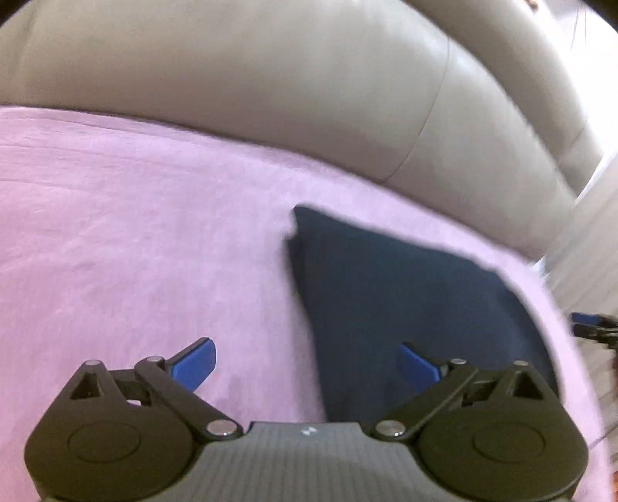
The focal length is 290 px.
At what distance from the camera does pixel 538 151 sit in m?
0.503

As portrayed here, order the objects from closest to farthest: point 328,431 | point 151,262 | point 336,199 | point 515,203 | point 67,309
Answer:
point 328,431, point 67,309, point 151,262, point 336,199, point 515,203

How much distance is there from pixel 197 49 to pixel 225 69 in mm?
44

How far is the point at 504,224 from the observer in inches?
24.92

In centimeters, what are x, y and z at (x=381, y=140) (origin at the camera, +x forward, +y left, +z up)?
(38.4, -10.6, 19.5)

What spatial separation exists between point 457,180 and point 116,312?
562 mm

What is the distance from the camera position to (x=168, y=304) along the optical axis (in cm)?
20.8

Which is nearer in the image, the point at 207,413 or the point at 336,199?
the point at 207,413

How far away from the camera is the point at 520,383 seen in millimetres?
76

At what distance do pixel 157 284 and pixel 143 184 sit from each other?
0.431 feet

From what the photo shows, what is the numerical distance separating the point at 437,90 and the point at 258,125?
27.0 cm

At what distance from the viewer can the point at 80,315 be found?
16.1 centimetres

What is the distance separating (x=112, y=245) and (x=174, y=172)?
0.131 meters

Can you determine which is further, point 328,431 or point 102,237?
point 102,237

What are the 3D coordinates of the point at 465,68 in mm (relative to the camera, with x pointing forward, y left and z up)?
(334, -256, 337)

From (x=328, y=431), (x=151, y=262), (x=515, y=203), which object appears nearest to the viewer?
(x=328, y=431)

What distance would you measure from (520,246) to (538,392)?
0.913 m

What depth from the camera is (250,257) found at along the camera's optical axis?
0.280 m

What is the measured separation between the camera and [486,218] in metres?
0.594

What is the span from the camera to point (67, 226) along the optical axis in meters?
0.192

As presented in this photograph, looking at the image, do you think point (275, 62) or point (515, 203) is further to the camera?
point (515, 203)

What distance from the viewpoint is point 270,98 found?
307mm

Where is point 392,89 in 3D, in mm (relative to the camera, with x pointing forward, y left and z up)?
(328, -115, 253)
